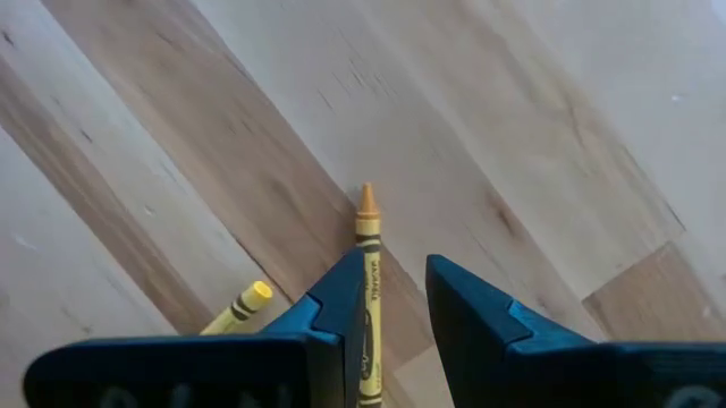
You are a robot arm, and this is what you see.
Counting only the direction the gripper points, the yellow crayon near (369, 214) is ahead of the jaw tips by 26 mm.
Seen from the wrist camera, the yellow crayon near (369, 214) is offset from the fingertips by 11 mm left.
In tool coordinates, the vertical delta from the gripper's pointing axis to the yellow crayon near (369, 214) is 6 mm up.
